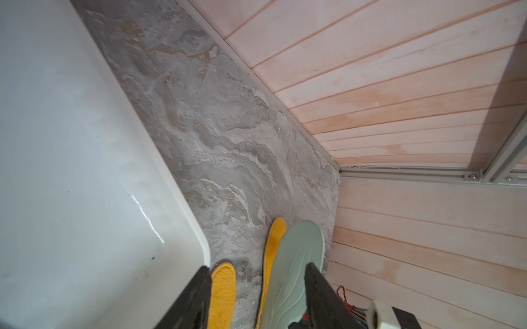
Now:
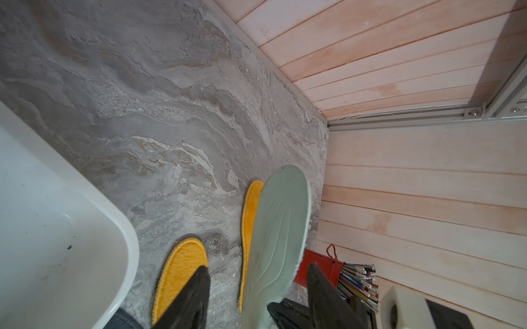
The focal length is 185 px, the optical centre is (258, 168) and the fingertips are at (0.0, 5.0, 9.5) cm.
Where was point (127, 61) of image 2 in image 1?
[205, 127]
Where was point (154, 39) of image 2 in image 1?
[223, 111]
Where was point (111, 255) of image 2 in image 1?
[188, 267]
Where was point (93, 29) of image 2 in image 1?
[191, 108]
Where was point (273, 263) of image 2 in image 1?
[295, 290]
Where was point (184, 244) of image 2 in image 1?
[221, 267]
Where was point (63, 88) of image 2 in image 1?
[169, 146]
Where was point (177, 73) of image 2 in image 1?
[233, 133]
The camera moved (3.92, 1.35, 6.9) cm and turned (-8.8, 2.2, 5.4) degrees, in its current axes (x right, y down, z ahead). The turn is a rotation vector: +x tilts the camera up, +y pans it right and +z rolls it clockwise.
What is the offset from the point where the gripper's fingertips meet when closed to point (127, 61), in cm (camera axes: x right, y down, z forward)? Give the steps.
Match in image 1: (205, 127)
Lens distortion: small
Without the rotation = (205, 127) rotated by (8.8, -2.2, -5.4) degrees = (189, 101)
Shift in x = 189 - 127 = 62 px
Pixels from centre = 189 - 258 = -69 px
Depth = (focal length * move right - pixels from centre * move ahead) / shift = (185 * 3.92 - (-69) * 6.9) / 62 = (725.2 - (-476.1)) / 62 = 1201.3 / 62 = 19.4 cm
Right of the camera ≈ -13.8 cm
Down from the camera ≈ -10.6 cm
From the fingertips = (right, down, depth) - fingertips = (-13.8, -10.6, 19.4) - (0.0, 5.0, 9.5) = (-13.8, -15.6, 9.9) cm
If I closed now, would that point be between the fingertips? no
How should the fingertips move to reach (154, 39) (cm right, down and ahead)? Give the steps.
Match in image 1: (223, 111)
Lens distortion: small
Without the rotation = (223, 111) rotated by (8.8, -2.2, -5.4) degrees = (206, 82)
Shift in x = 206 - 154 = 52 px
Pixels from centre = 206 - 258 = -52 px
Depth = (focal length * move right - pixels from centre * move ahead) / shift = (185 * 3.92 - (-52) * 6.9) / 52 = (725.2 - (-358.8)) / 52 = 1084 / 52 = 20.8 cm
Right of the camera ≈ -11.7 cm
Down from the camera ≈ -13.7 cm
From the fingertips = (right, down, depth) - fingertips = (-11.7, -13.7, 20.8) - (0.0, 5.0, 9.5) = (-11.7, -18.7, 11.3) cm
If I closed now, would that point be between the fingertips? no
